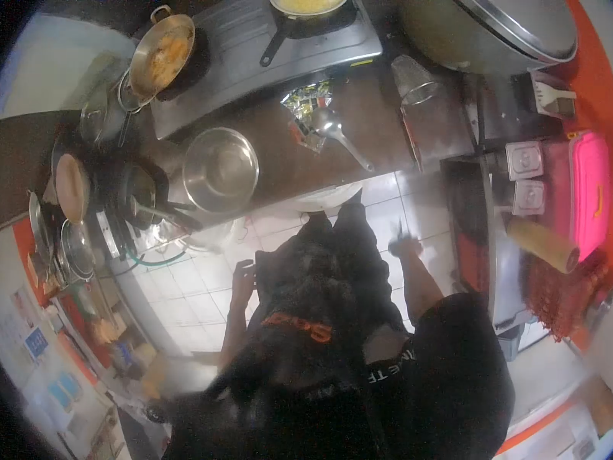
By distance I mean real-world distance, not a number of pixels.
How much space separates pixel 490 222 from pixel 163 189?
46.67 inches

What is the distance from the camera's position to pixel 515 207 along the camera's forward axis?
0.51m

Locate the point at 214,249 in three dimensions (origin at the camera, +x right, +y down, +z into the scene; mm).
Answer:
(-446, 95, 1080)

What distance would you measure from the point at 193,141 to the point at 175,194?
237mm

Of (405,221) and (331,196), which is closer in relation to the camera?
(331,196)

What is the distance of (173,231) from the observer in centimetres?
78.6

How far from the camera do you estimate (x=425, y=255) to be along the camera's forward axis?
135.1 cm

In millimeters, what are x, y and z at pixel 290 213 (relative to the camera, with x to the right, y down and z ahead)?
(-98, -98, 1399)

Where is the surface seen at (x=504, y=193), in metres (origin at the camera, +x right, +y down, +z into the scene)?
(0.654, -0.120, 0.575)

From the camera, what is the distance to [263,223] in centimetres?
142.0

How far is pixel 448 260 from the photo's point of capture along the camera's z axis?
1.24m

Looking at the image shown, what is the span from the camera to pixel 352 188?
90.5 cm

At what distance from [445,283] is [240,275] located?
1.27 m

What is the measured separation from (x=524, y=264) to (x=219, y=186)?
44.65 inches

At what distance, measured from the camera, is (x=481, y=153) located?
0.57 meters

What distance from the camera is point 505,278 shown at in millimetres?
667

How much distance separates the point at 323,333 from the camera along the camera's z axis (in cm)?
22.3

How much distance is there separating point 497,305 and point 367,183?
0.93m

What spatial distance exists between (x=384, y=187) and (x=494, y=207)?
0.70 m
